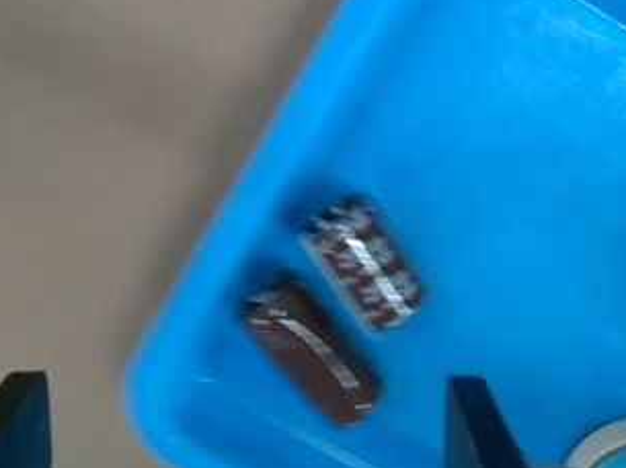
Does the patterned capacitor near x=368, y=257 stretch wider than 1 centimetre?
Yes

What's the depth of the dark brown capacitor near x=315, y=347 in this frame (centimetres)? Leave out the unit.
30.8

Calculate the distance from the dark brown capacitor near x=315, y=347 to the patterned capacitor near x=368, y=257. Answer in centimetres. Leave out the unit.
4.5

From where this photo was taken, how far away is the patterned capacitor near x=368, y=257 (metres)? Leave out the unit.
0.293

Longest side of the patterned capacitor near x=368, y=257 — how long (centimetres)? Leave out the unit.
5.0

